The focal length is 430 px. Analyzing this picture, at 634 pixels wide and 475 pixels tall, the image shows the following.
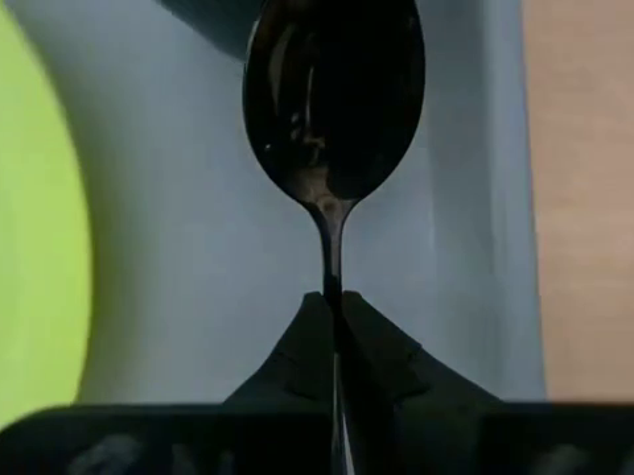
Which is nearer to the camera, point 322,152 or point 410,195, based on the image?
point 322,152

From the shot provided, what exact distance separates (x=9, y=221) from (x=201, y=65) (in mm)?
83

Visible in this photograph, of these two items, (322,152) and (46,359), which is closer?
(322,152)

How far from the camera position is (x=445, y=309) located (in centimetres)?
11.6

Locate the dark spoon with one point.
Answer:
(330, 91)

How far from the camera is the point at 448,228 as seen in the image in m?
0.116

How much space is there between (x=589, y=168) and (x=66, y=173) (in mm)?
154

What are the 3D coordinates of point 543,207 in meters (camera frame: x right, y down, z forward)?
(0.065, -0.009, 0.126)

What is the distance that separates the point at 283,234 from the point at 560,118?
0.086 meters

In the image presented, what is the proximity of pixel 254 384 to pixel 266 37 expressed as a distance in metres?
0.067

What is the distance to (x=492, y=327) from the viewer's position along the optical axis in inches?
4.54

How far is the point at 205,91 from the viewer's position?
13.0 cm

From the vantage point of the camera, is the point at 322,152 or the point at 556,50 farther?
the point at 556,50

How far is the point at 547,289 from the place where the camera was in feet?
0.415

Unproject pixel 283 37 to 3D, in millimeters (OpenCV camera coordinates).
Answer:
(-7, -41, 87)

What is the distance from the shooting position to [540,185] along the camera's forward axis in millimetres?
125

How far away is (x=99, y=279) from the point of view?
0.453 ft

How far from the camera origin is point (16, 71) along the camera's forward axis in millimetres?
125
